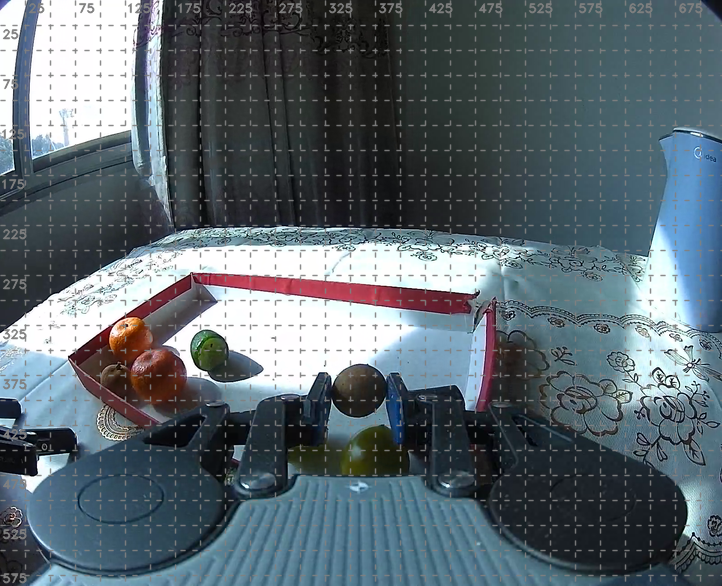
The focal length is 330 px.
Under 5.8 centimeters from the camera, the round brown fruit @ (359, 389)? No.
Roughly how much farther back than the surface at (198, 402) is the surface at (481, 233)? 89.5 centimeters.
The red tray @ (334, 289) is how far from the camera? 30.9 centimeters.
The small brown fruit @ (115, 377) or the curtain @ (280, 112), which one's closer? The small brown fruit.
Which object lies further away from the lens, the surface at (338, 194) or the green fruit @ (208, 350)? The surface at (338, 194).
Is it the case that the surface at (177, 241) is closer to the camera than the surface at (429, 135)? Yes.
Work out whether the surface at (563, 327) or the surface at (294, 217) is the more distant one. The surface at (294, 217).
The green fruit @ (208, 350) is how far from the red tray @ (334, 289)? 12.5 centimeters.
